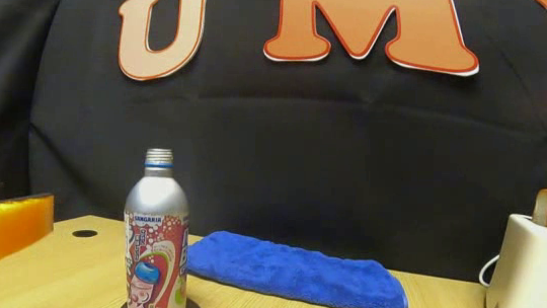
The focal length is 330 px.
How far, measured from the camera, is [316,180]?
0.53 metres

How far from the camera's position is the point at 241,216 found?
582 mm

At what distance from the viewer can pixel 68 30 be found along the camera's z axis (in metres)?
0.80

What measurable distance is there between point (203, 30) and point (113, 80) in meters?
0.27

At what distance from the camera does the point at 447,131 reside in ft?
1.48

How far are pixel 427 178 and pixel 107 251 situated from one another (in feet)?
1.78

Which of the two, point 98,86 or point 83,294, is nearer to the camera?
point 83,294

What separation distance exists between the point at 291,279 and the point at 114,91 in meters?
0.63

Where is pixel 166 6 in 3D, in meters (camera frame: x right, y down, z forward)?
(-0.225, -0.415, 0.668)

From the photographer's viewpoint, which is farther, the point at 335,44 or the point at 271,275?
the point at 335,44

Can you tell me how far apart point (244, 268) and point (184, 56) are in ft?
1.62

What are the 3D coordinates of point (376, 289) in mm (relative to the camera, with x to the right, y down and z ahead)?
(142, 191, 376)

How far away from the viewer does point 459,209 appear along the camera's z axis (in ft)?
1.47

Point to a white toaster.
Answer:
(542, 284)

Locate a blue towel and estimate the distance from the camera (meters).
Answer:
[299, 274], 0.414 meters

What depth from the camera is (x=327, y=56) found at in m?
0.52

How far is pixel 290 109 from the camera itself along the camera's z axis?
21.72 inches

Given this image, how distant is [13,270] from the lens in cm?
34.3

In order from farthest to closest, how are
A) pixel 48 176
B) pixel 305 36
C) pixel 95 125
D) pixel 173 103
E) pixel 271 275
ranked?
1. pixel 48 176
2. pixel 95 125
3. pixel 173 103
4. pixel 305 36
5. pixel 271 275

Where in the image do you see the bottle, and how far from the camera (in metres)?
(155, 253), 0.247 metres
